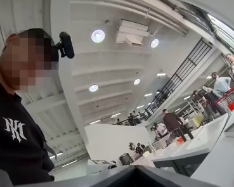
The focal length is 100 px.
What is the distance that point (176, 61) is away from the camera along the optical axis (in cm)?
472.7

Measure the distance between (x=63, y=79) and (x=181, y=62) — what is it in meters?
5.453

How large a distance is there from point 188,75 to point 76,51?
5320 millimetres

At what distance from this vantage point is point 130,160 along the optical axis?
3.137 metres

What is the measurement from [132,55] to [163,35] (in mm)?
2007

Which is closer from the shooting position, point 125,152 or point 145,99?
point 125,152

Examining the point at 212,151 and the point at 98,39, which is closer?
the point at 212,151

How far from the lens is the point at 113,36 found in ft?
13.375

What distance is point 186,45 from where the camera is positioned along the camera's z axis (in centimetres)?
420.2

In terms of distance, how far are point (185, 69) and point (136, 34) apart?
9.972 ft

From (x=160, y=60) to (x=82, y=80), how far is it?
438.7 centimetres

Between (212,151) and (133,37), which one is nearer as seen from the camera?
(212,151)

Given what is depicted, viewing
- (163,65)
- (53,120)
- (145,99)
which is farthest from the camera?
(145,99)

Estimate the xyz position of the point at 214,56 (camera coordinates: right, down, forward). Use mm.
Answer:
(4376, -2086, 3187)

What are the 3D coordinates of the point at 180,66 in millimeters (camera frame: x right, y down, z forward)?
(3317, -1607, 4565)

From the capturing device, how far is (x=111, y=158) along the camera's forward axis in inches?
128.74

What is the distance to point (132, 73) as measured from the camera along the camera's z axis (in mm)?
5903

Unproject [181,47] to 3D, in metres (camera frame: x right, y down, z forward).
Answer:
(3.253, -2.642, 4.413)

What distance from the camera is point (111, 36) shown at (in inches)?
159.31

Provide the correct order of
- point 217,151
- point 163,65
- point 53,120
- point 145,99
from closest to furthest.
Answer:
1. point 217,151
2. point 53,120
3. point 163,65
4. point 145,99

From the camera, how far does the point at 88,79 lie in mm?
4943

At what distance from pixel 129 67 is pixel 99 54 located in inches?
72.25

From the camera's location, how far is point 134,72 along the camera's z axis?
5.895m
